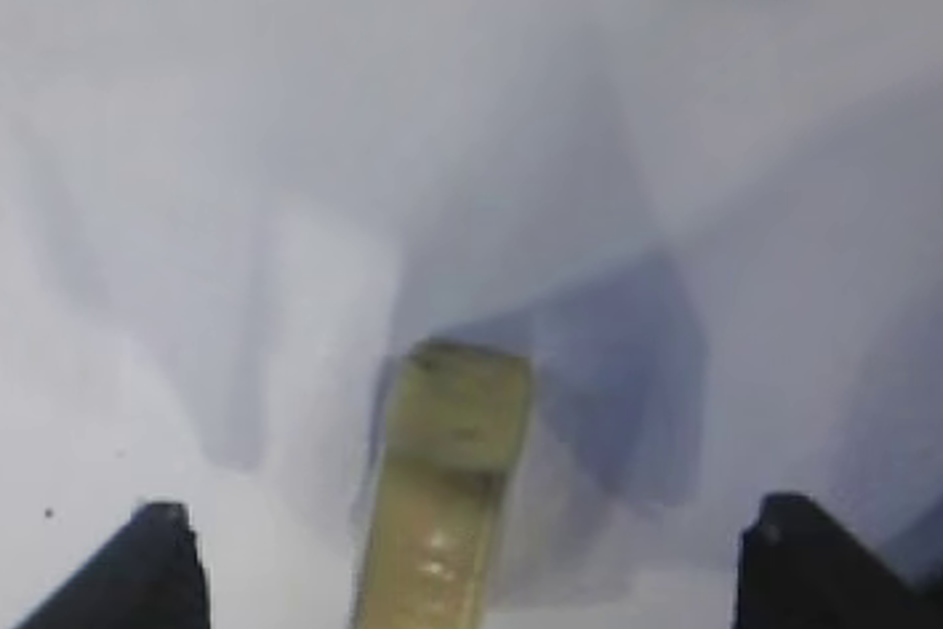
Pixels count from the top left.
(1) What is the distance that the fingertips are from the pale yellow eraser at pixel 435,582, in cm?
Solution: ~0.6 cm
